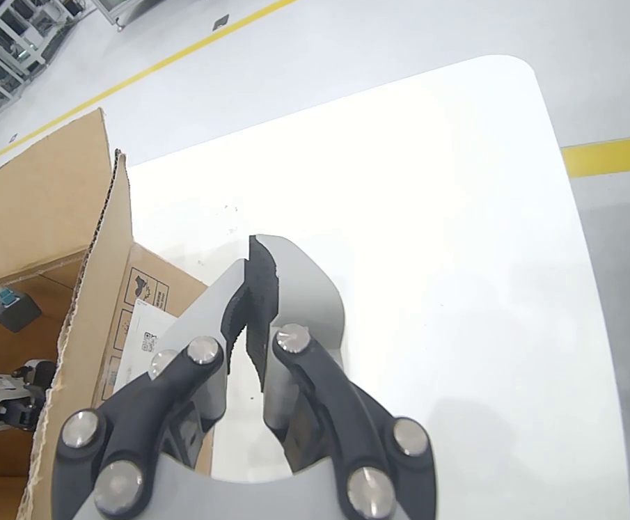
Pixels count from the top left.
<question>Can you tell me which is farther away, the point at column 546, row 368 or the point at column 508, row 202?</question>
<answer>The point at column 508, row 202</answer>
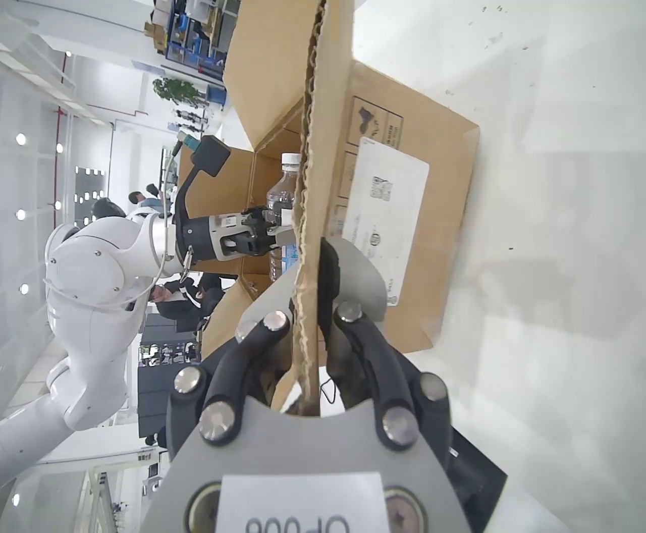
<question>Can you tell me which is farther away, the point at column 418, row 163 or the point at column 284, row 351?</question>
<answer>The point at column 418, row 163</answer>
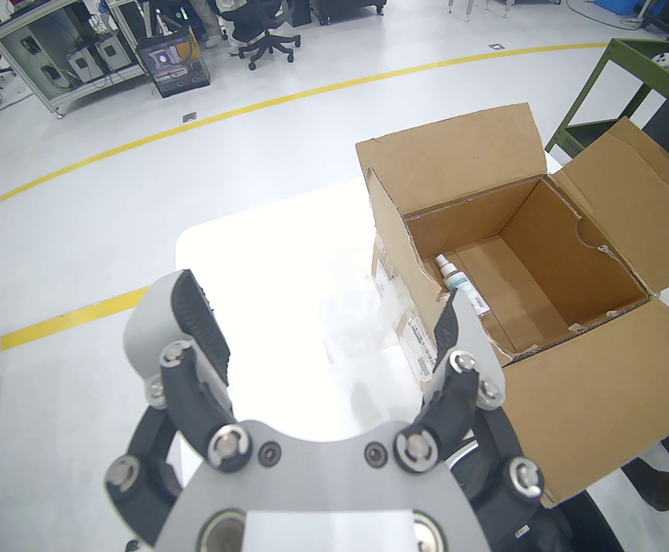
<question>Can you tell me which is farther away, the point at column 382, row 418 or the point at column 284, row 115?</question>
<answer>The point at column 284, row 115</answer>
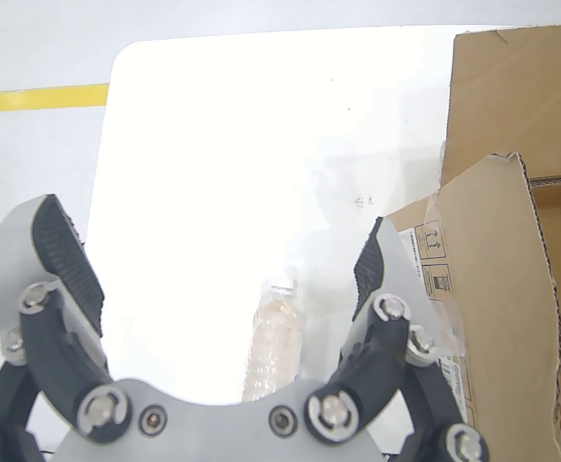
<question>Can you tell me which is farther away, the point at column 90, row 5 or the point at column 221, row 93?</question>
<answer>The point at column 90, row 5</answer>
